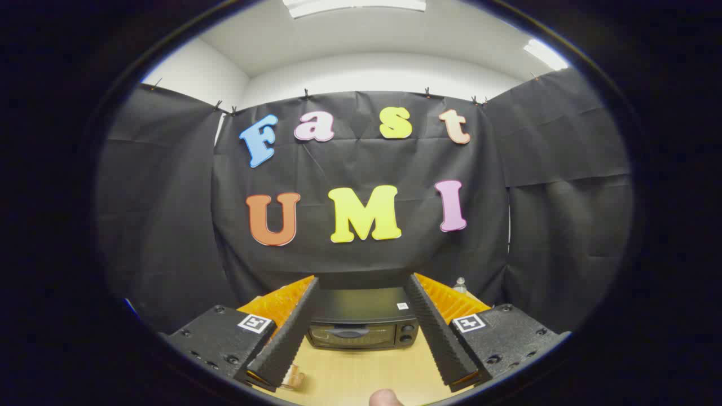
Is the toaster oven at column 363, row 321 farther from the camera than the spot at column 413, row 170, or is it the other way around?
The spot at column 413, row 170, I'd say.
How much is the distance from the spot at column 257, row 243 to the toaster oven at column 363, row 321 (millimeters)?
The distance is about 731mm.
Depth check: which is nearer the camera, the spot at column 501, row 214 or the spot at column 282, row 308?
The spot at column 282, row 308 is closest.
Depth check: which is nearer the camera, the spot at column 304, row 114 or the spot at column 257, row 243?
The spot at column 257, row 243, by the look of it.
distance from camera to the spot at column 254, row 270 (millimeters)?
Roughly 795mm from the viewpoint.
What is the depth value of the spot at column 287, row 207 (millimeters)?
I'd estimate 892mm.
